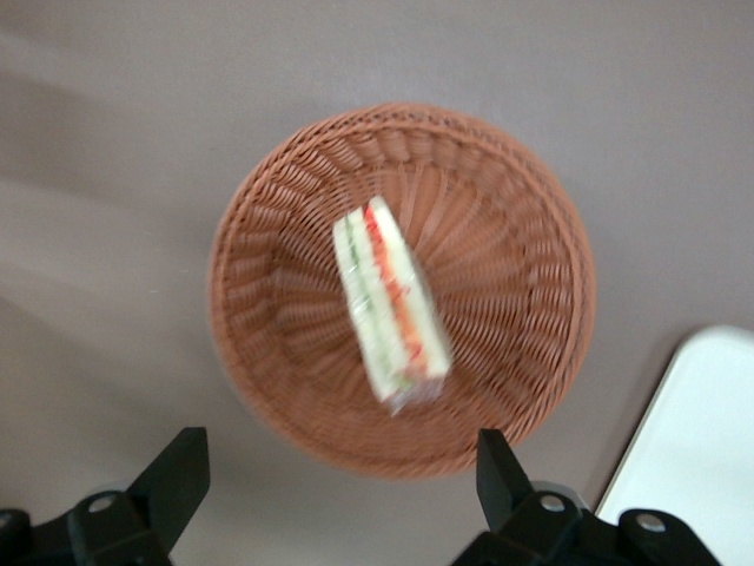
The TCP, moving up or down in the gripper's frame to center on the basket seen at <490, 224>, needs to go 7 cm up.
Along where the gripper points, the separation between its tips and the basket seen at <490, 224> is 22 cm.
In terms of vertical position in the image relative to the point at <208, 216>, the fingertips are further down.
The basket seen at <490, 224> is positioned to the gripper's right.
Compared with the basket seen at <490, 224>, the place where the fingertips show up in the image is lower.
